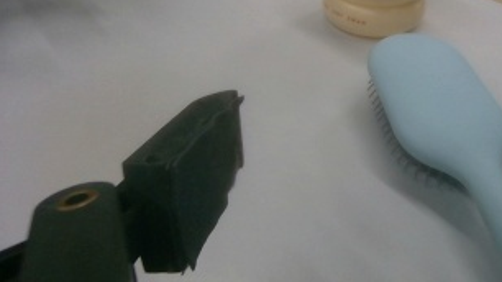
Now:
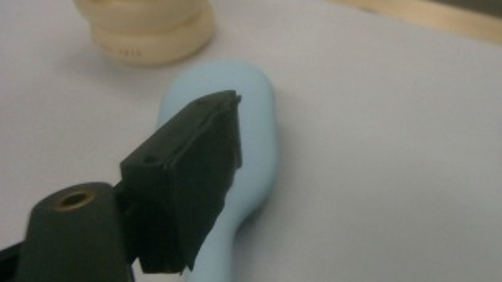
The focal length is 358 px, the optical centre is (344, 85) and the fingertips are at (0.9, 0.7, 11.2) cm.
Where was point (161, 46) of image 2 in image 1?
[380, 21]
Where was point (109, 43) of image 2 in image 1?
[339, 9]
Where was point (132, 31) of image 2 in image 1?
[362, 2]
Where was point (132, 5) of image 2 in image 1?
out of view
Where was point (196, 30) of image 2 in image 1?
[409, 14]
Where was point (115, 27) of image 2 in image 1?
out of view
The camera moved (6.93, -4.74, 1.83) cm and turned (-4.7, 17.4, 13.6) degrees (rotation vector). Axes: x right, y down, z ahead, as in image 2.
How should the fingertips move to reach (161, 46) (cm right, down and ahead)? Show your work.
In image 1: (380, 21)
Lens distortion: small
With the camera's turn undone = (380, 21) rotated by (4.7, -17.4, -13.6) degrees = (250, -5)
Shift in x = 250 − 161 = 89 px
Pixels from centre = 250 − 344 = -94 px
Depth = (focal length × move right − pixels from centre × move ahead) ÷ shift = (358 × 6.93 − (-94) × 1.83) ÷ 89 = (2480.94 − (-172.02)) ÷ 89 = 2652.96 ÷ 89 = 29.8 cm
Right of the camera = (x − centre x) × depth ÷ focal length = (161 − 344) × 29.8 ÷ 358 = -15.2 cm
Down from the camera = (y − centre y) × depth ÷ focal length = (46 − 85) × 29.8 ÷ 358 = -3.2 cm
From the fingertips = (right, down, depth) − fingertips = (-15.2, -3.2, 29.8) − (0.9, 0.7, 11.2) = (-16.1, -3.9, 18.6) cm
Would the fingertips close on that exact spot? no
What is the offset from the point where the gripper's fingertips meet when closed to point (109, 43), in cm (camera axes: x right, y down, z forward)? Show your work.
In image 1: (339, 9)
Lens distortion: small
With the camera's turn undone = (339, 9) rotated by (4.7, -17.4, -13.6) degrees = (202, -11)
Shift in x = 202 − 109 = 93 px
Pixels from centre = 202 − 344 = -142 px
Depth = (focal length × move right − pixels from centre × move ahead) ÷ shift = (358 × 6.93 − (-142) × 1.83) ÷ 93 = (2480.94 − (-259.86)) ÷ 93 = 2740.8 ÷ 93 = 29.5 cm
Right of the camera ≈ -19.6 cm
Down from the camera ≈ -3.5 cm
From the fingertips = (right, down, depth) − fingertips = (-19.6, -3.5, 29.5) − (0.9, 0.7, 11.2) = (-20.5, -4.2, 18.3) cm
Would the fingertips close on that exact spot? no
